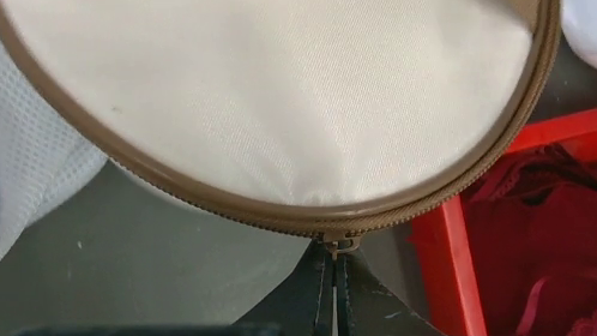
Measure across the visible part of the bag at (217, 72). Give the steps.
Actual size ~ 13.6 cm
Edges: (24, 72), (548, 72)
Apparent size = 548 - 24 = 524 px
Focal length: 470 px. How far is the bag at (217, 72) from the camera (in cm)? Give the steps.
Depth = focal length * actual size / apparent size = 470 * 13.6 / 524 = 12.2 cm
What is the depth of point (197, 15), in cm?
11.6
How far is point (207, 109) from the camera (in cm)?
11.1
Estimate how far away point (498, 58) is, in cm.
13.4
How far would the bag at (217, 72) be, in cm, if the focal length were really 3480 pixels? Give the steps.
Depth = focal length * actual size / apparent size = 3480 * 13.6 / 524 = 90.3 cm
